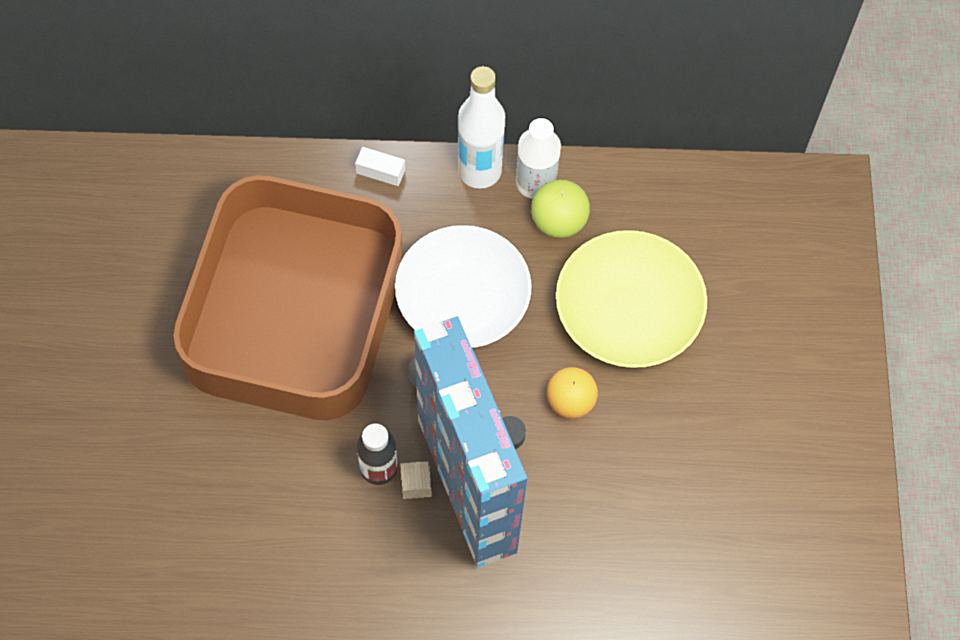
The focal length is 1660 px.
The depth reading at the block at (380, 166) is 2.24 meters.
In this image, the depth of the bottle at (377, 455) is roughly 2.00 meters.
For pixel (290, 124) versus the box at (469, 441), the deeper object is pixel (290, 124).
